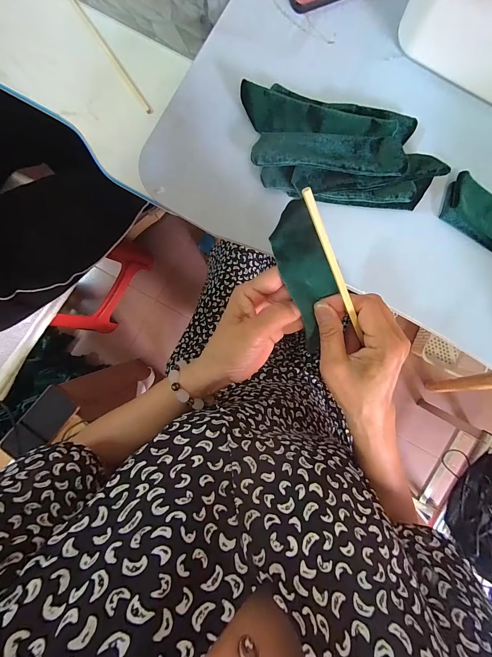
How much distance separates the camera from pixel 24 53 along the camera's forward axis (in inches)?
16.22

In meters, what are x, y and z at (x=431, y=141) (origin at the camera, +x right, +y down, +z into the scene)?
(0.224, -0.226, 0.321)

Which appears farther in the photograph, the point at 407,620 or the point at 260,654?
the point at 407,620

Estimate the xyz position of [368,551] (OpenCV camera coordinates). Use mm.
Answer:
(88, 157, 213)

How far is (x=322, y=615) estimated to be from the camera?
0.186m

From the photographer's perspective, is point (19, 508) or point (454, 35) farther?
point (454, 35)

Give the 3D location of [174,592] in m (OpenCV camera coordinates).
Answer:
(-0.038, 0.144, 0.171)

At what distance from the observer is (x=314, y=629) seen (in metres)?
0.177

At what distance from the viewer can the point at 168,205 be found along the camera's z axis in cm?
33.6

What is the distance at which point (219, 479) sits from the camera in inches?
8.66

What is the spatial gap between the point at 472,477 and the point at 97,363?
3.714 ft

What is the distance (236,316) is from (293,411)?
0.161 metres

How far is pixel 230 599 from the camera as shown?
17.8 centimetres

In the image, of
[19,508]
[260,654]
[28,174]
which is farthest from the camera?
[28,174]

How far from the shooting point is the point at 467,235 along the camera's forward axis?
0.319 metres

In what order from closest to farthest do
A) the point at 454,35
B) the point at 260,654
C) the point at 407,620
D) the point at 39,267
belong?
1. the point at 260,654
2. the point at 407,620
3. the point at 454,35
4. the point at 39,267

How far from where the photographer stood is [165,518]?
0.634 feet

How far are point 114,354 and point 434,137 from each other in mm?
1056

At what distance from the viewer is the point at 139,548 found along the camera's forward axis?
0.591 feet

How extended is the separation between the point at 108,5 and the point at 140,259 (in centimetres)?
62.1

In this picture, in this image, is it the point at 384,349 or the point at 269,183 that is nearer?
the point at 384,349

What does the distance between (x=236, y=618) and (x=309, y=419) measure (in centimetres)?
22.9

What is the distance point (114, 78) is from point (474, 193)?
20.73 inches
